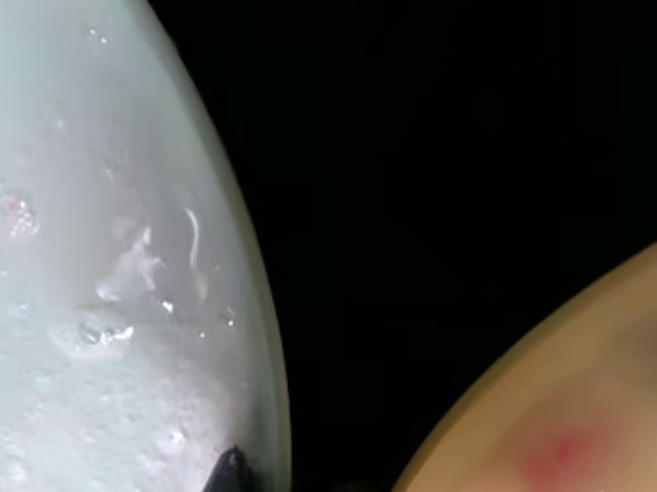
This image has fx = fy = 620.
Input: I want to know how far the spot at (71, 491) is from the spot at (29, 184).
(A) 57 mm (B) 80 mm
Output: A
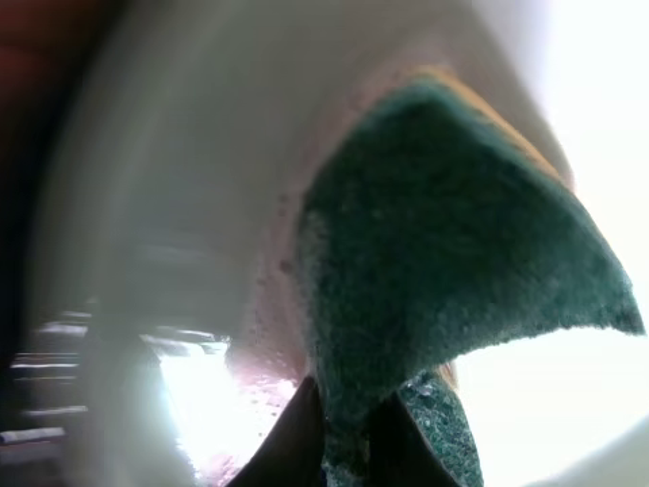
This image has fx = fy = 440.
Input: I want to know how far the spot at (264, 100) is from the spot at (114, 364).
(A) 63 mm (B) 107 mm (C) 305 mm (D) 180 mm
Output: A
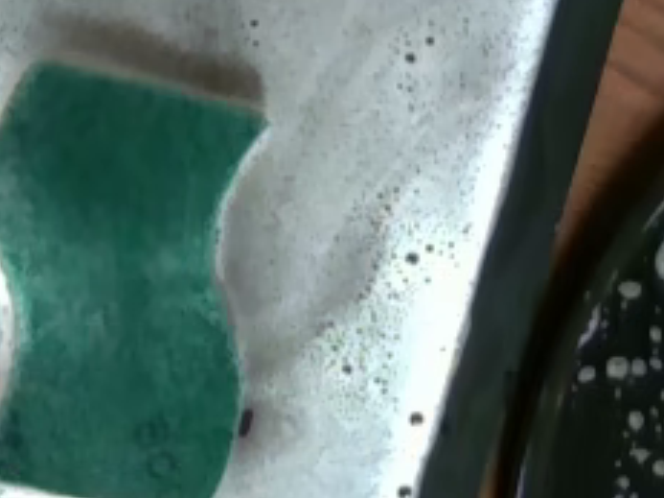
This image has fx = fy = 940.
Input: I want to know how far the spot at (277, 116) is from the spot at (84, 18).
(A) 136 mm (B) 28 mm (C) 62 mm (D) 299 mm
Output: C
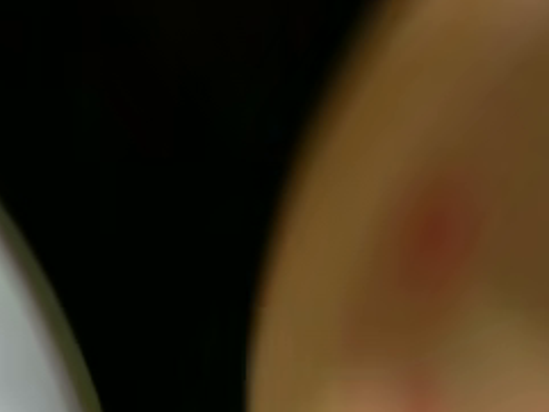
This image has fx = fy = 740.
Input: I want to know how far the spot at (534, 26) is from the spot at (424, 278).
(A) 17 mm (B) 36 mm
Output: B
